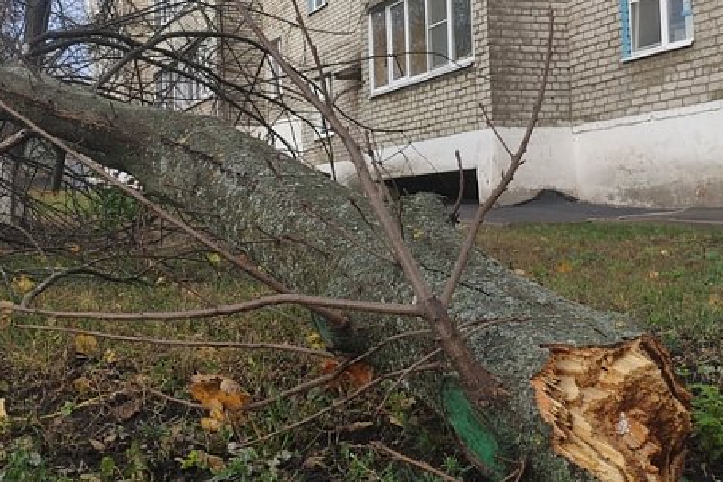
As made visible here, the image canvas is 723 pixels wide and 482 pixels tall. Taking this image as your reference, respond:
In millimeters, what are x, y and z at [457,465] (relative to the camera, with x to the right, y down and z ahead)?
(218, 504, 2093)

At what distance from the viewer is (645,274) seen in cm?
529

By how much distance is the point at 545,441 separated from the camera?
175 cm

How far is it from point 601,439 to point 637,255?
15.1 feet

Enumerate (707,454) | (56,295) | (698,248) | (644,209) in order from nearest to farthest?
1. (707,454)
2. (56,295)
3. (698,248)
4. (644,209)

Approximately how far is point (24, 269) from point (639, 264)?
3651 mm

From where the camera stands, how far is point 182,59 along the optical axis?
4837mm

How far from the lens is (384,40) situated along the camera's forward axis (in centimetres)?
1388

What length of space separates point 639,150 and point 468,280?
27.3ft

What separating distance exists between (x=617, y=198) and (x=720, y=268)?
17.3ft

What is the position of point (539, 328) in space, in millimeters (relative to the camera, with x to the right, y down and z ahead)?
(383, 187, 1970)

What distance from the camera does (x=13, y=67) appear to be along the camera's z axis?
4071 millimetres

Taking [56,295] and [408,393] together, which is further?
[56,295]

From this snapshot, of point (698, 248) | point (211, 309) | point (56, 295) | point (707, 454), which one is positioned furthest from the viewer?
point (698, 248)

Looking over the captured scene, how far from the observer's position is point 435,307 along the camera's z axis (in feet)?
5.97

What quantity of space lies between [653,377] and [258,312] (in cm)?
218

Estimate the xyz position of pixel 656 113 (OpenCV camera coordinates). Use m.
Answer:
(3.21, -1.38, 9.71)

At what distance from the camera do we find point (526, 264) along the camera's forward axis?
5.78 m

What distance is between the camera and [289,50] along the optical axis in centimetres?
1526

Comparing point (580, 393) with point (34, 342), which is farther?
point (34, 342)

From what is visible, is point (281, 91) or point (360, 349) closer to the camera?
point (360, 349)

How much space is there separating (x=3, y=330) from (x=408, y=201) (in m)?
1.62

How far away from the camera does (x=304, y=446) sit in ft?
7.76
